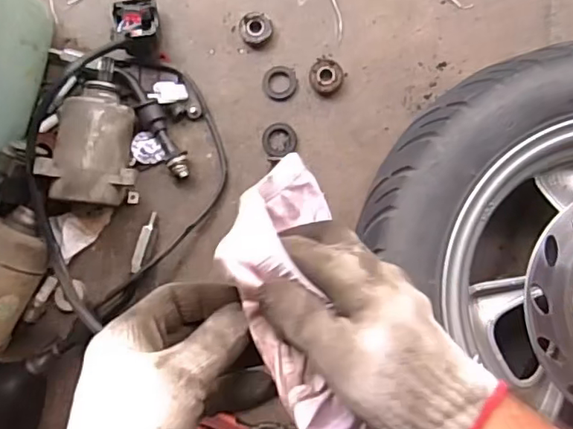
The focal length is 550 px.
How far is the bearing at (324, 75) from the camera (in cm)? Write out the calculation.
Endpoints: (325, 57), (325, 97)
Real span ≈ 3.7 cm
Span in the image = 97 − 57 = 40 px
Distance from the camera = focal length × real span / span in the image = 550 × 3.7 / 40 = 50.9 cm
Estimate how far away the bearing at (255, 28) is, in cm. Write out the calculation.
Endpoints: (255, 12), (255, 48)
Real span ≈ 3.4 cm
Span in the image = 48 − 12 = 36 px
Distance from the camera = focal length × real span / span in the image = 550 × 3.4 / 36 = 51.9 cm
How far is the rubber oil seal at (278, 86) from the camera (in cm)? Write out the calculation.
Endpoints: (262, 84), (299, 84)
Real span ≈ 3.4 cm
Span in the image = 299 − 262 = 37 px
Distance from the camera = focal length × real span / span in the image = 550 × 3.4 / 37 = 50.5 cm
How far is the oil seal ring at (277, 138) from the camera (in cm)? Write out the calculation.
Endpoints: (279, 122), (279, 158)
Real span ≈ 3.3 cm
Span in the image = 158 − 122 = 36 px
Distance from the camera = focal length × real span / span in the image = 550 × 3.3 / 36 = 50.4 cm
